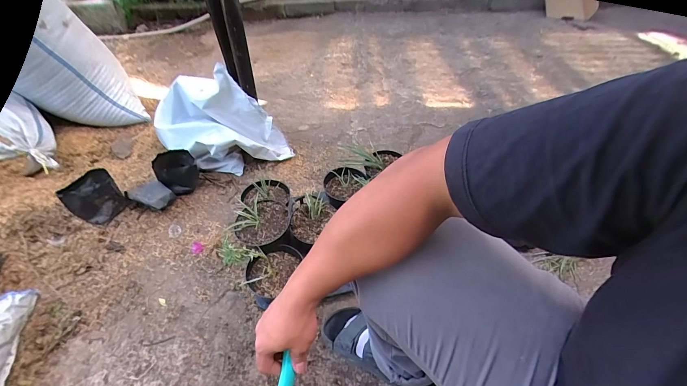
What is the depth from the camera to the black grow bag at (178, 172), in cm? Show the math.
Edges: (153, 171), (199, 171)
Physical size across the line of sight: about 14.1 cm
Apparent size = 199 - 153 = 46 px
Focal length: about 310 px
Depth = focal length * physical size / apparent size = 310 * 14.1 / 46 = 95.0 cm
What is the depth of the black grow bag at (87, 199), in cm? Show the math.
Edges: (70, 211), (114, 180)
Physical size across the line of sight: about 15.0 cm
Apparent size = sqrt((114 - 70)^2 + (211 - 180)^2) = 54 px
Depth = focal length * physical size / apparent size = 310 * 15.0 / 54 = 86.1 cm
